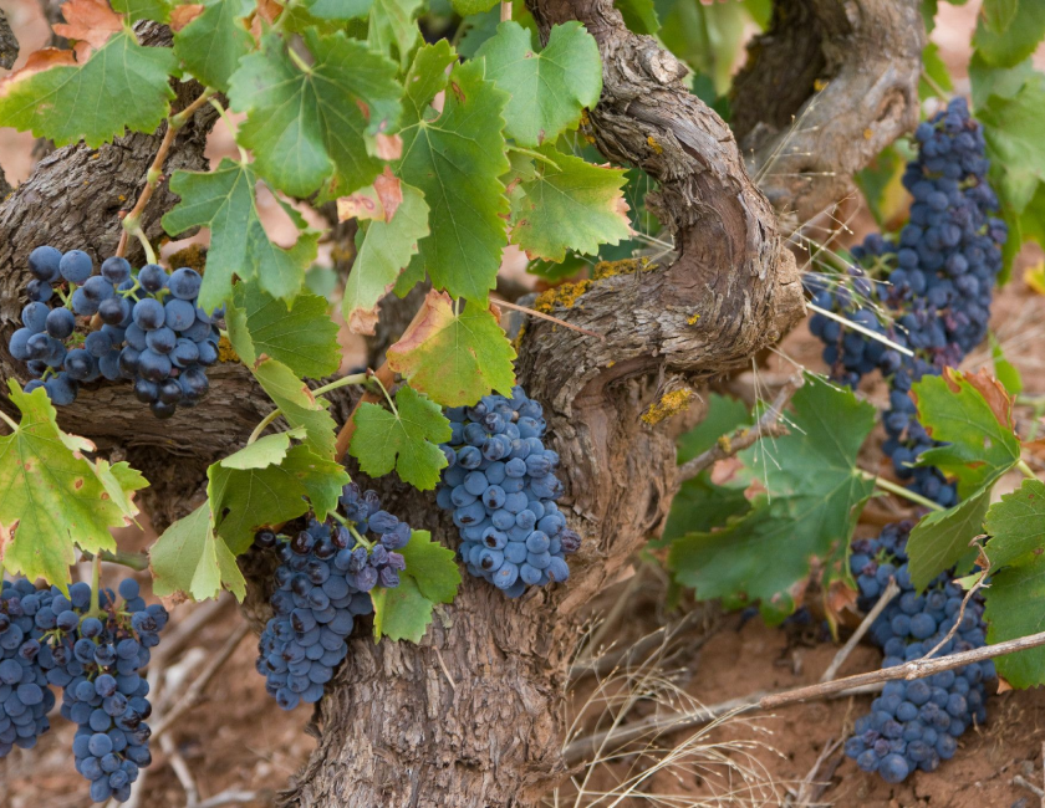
Question: Which of the grape cluster at <919, 285> and the grape leaf at <457, 169> is the camera farther from? Tell me briefly.
Answer: The grape cluster, I'd say.

Question: Can you tell how far the grape stem at <156, 177> is from the camera? Tell me briefly.
Answer: Roughly 70.8 cm.

Question: Find the distance between the spot at <240, 492> and the camera. Tell me briefly.
Answer: Depth: 74.6 cm.

Question: Could you estimate how far the yellowing leaf at <454, 352> is from the camera? Answer in a sentence.
Answer: It's 74.9 cm away.

